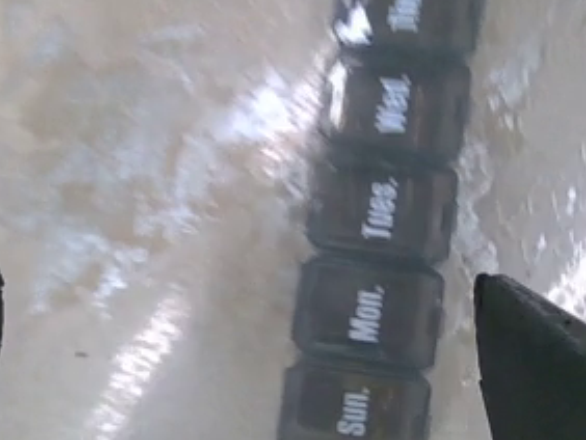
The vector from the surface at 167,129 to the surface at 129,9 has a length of 4.0 centimetres.
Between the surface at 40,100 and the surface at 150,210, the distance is 5.0 centimetres.
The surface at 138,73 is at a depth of 24.8 centimetres.
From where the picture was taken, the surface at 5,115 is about 25.2 centimetres away.
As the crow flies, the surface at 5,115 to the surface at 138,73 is 4.5 centimetres.
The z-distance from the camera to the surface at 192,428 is 25.0 centimetres.
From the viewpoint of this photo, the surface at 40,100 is 25.1 centimetres away.
